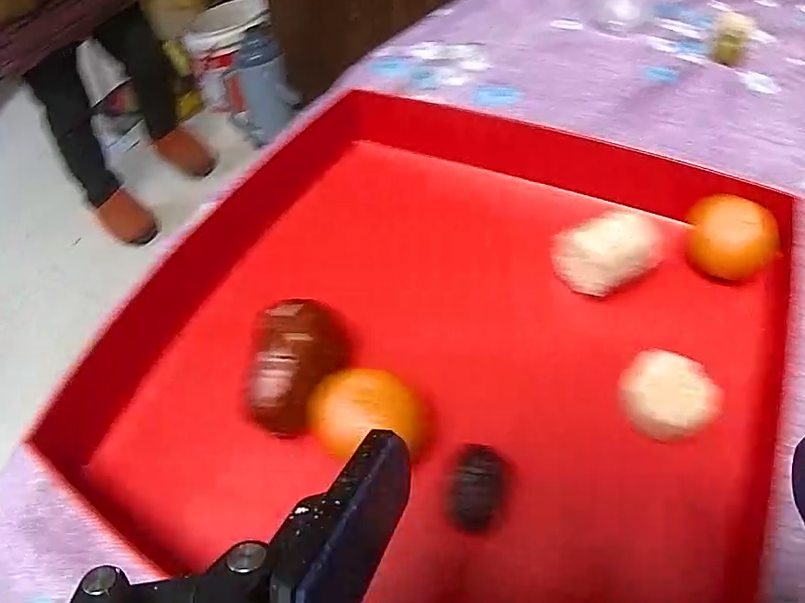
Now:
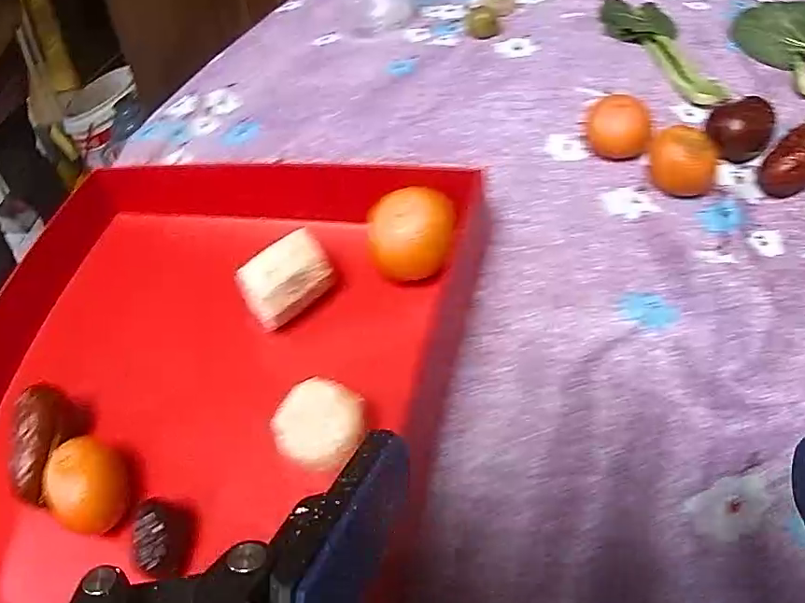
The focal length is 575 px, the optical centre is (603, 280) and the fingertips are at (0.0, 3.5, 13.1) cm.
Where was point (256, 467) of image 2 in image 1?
[589, 427]
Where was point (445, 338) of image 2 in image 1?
[788, 337]
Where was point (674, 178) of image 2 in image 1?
out of view
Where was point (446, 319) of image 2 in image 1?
[786, 324]
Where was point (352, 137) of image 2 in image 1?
[634, 131]
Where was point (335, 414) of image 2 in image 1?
[696, 388]
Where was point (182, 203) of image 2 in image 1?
[453, 149]
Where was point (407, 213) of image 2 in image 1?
[752, 222]
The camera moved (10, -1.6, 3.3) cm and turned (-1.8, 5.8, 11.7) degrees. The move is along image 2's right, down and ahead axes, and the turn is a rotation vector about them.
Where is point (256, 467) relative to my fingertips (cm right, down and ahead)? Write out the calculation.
Match in image 1: (589, 427)
Lens distortion: too large to triangulate
Depth by eye ≈ 16.1 cm
Right of the camera ≈ -11.7 cm
Down from the camera ≈ 6.3 cm
From the fingertips = (right, down, depth) - fingertips = (-11.7, 6.3, 16.1) - (0.0, 3.5, 13.1) = (-11.7, 2.8, 3.0) cm
Is that point where the fingertips would close? no
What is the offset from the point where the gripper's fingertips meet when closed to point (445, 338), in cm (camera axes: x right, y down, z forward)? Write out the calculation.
Match in image 1: (788, 337)
Lens distortion: small
Corrected for the turn = (788, 337) rotated by (1.8, -5.8, -11.7) degrees = (731, 286)
Parallax in x = 731 - 445 = 286 px
Pixels from centre = 731 - 603 = 128 px
Depth = (focal length * move right - pixels from centre * move ahead) / parallax = (575 * 10 - 128 * 3.3) / 286 = (5750 - 422.4) / 286 = 5327.6 / 286 = 18.6 cm
Right of the camera = (x - centre x) * depth / focal length = (445 - 603) * 18.6 / 575 = -5.1 cm
Down from the camera = (y - centre y) * depth / focal length = (338 - 280) * 18.6 / 575 = 1.9 cm
From the fingertips = (right, down, depth) - fingertips = (-5.1, 1.9, 18.6) - (0.0, 3.5, 13.1) = (-5.1, -1.6, 5.5) cm
Is that point where the fingertips would close? no
